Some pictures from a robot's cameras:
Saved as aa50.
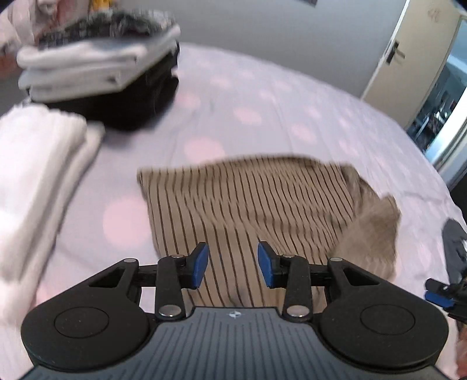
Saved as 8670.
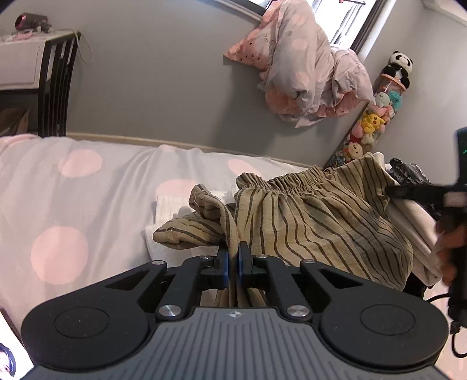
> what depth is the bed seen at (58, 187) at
approximately 208 millimetres
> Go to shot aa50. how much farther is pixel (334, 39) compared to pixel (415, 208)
approximately 865 millimetres
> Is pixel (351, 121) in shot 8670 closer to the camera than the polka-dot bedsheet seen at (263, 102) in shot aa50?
no
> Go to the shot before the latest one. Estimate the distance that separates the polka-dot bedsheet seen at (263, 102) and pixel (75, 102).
approximately 454 millimetres
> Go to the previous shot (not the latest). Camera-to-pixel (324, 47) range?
approximately 1388 millimetres
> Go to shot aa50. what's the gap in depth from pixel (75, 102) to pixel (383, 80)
approximately 1159 millimetres
